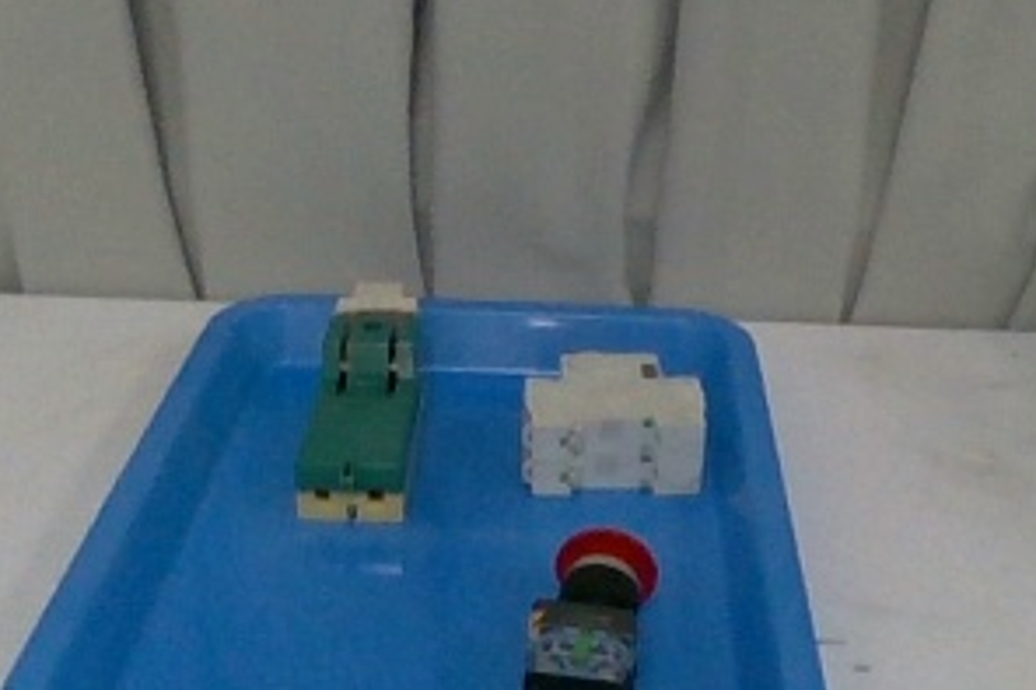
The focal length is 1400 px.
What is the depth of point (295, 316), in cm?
69.7
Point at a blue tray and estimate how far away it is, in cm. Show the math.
Pixel: (274, 646)
Opposite edges: (88, 532), (794, 560)
Size in the image = √((794 - 88)² + (560 - 532)²) = 707 px
Real size ≈ 26.2 cm
Depth = focal length × real size / size in the image = 1400 × 26.2 / 707 = 51.9 cm
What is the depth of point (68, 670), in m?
0.456
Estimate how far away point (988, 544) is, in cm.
58.7
